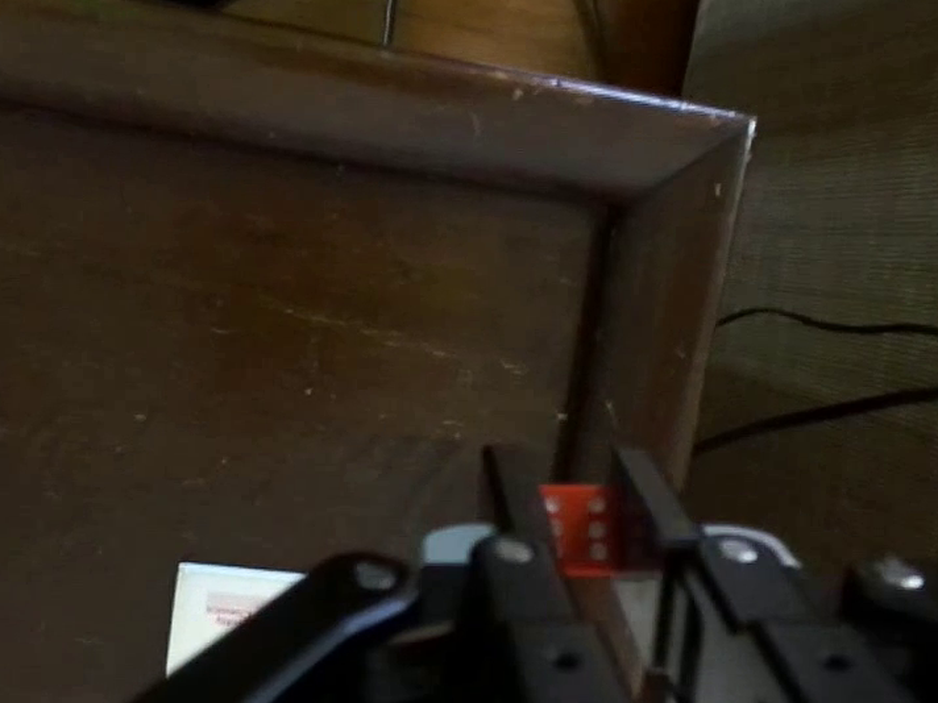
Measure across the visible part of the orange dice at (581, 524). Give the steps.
Real size ≈ 1.6 cm
Edge pixels: (577, 485), (588, 578)
Size in the image = √((588 - 577)² + (578 - 485)²) = 94 px
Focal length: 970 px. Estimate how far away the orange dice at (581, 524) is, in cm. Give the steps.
Depth = focal length · real size / size in the image = 970 · 1.6 / 94 = 16.5 cm
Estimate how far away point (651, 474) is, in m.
0.152
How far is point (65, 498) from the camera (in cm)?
31.0
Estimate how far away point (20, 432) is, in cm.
30.4
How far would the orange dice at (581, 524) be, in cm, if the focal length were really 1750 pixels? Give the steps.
Depth = focal length · real size / size in the image = 1750 · 1.6 / 94 = 29.8 cm
